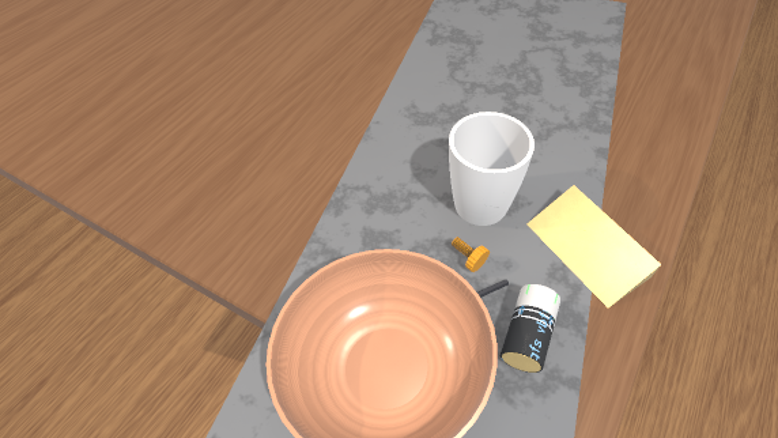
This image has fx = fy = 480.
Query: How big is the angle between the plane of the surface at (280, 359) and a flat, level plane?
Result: approximately 70 deg
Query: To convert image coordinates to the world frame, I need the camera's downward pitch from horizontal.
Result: approximately 54 deg
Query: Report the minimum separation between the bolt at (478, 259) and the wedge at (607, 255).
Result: approximately 56 mm
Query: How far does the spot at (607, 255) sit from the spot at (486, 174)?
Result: approximately 135 mm
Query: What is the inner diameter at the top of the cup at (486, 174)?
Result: approximately 63 mm
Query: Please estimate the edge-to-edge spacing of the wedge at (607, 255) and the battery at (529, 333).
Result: approximately 41 mm
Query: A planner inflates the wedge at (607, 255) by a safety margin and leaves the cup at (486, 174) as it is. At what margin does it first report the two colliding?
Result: approximately 22 mm
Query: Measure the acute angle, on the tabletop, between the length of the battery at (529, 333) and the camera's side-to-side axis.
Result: approximately 66 deg
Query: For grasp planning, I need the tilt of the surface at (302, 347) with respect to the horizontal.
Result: approximately 47 deg
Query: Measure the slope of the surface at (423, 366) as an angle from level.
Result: approximately 1 deg
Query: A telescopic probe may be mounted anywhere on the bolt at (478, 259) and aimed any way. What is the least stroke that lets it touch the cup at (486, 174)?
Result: approximately 25 mm
